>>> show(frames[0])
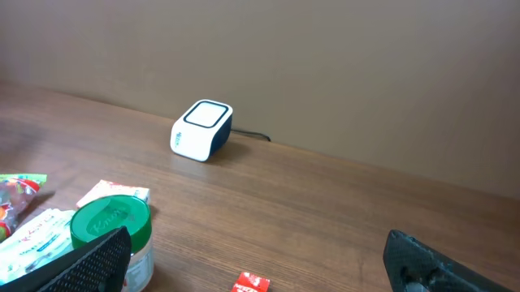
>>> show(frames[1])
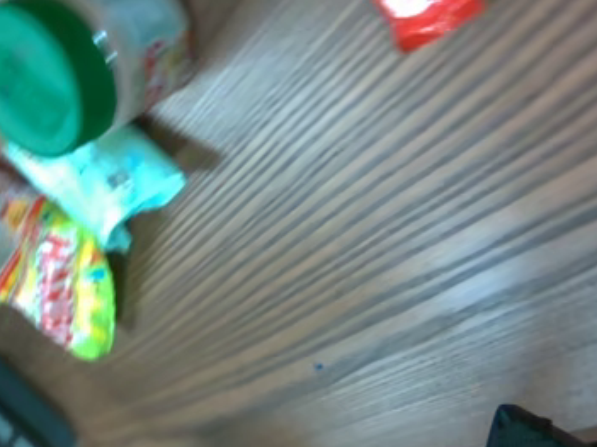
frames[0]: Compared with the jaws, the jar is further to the left in the image.
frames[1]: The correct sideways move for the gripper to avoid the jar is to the right.
